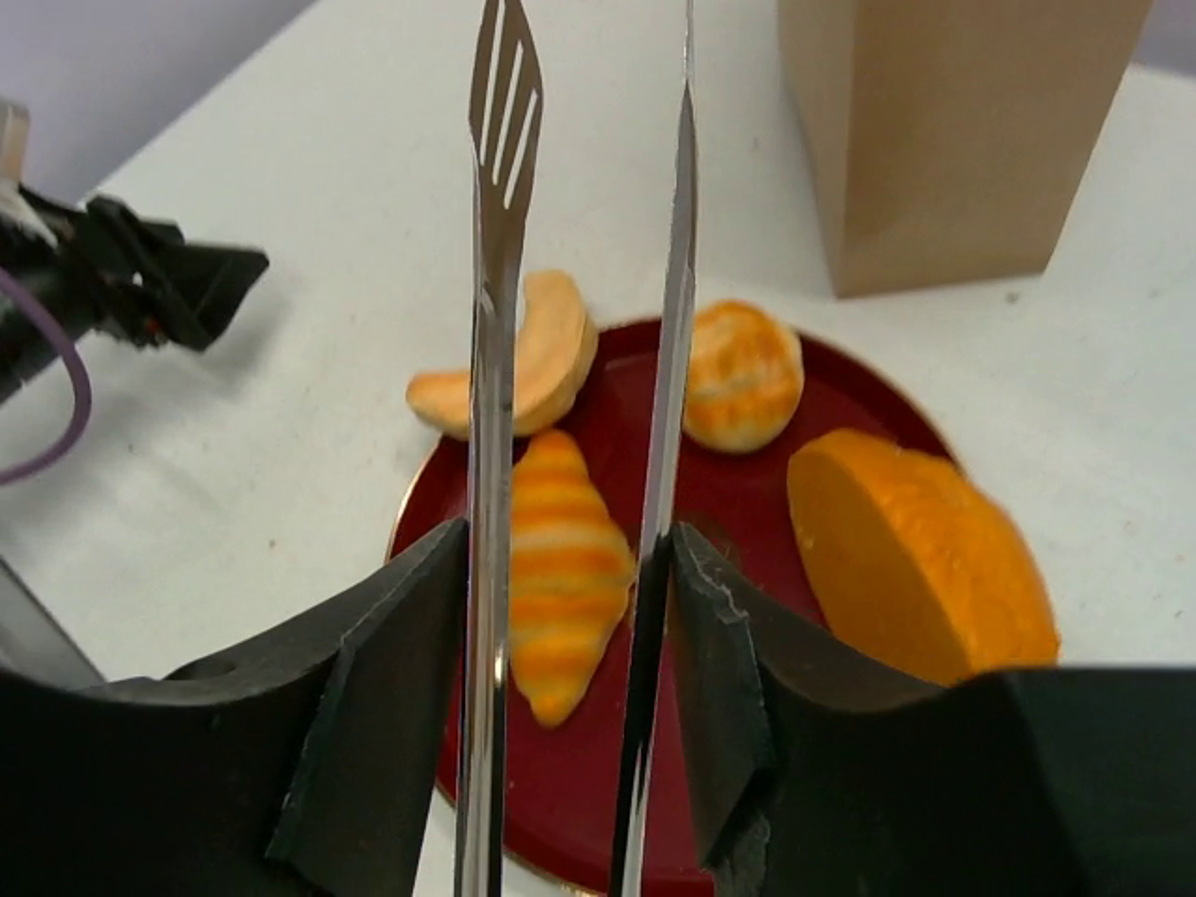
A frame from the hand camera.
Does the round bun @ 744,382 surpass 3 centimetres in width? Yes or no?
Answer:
yes
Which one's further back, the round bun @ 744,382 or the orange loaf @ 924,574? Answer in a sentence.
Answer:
Measured from the camera, the farther of the round bun @ 744,382 and the orange loaf @ 924,574 is the round bun.
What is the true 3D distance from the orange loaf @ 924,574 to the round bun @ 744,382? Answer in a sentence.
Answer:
Between the orange loaf @ 924,574 and the round bun @ 744,382, the distance is 13.8 centimetres.
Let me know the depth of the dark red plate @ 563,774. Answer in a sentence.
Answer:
The distance from the camera to the dark red plate @ 563,774 is 34.7 centimetres.
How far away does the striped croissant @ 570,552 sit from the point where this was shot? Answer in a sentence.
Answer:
The range from the camera to the striped croissant @ 570,552 is 34.6 centimetres.
